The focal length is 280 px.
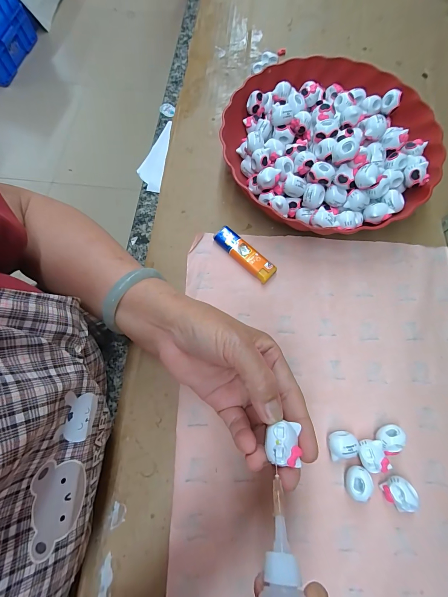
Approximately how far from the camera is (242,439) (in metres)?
0.18

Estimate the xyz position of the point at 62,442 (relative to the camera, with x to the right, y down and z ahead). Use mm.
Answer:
(-108, 96, 188)

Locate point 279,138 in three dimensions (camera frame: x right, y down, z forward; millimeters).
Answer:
(65, -190, 322)

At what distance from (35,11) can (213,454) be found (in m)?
2.42

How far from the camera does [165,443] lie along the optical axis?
0.868 feet

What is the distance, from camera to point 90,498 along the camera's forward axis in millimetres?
207

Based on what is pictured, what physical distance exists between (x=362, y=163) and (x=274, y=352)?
0.22 m

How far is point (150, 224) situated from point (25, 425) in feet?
0.81

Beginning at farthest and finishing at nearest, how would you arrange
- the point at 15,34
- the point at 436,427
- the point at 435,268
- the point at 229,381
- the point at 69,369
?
the point at 15,34
the point at 435,268
the point at 436,427
the point at 229,381
the point at 69,369

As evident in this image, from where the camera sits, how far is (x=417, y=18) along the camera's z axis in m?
0.44

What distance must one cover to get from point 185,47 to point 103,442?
556 millimetres

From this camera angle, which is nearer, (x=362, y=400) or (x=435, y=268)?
(x=362, y=400)

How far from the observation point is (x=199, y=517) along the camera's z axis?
0.25 metres

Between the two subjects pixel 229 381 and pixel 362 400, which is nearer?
pixel 229 381

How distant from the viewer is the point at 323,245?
0.32 m

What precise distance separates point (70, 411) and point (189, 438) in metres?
0.12

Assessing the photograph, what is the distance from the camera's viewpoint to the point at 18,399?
15.1 cm

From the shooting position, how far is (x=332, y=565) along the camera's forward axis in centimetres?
23.9

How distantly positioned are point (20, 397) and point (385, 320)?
1.049 feet

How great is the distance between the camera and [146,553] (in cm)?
24.4

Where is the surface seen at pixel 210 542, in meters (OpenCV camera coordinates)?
(-0.011, 0.206, 0.243)

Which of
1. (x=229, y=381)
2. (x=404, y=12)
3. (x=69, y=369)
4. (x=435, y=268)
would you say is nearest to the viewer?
(x=69, y=369)
